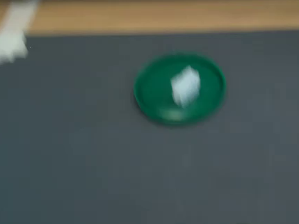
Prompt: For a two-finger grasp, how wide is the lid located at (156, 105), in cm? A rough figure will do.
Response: 9 centimetres

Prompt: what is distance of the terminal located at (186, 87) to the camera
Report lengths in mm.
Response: 391 millimetres

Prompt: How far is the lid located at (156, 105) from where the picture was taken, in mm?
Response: 404 millimetres

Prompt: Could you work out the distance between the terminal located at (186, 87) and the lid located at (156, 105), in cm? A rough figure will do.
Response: 4 centimetres

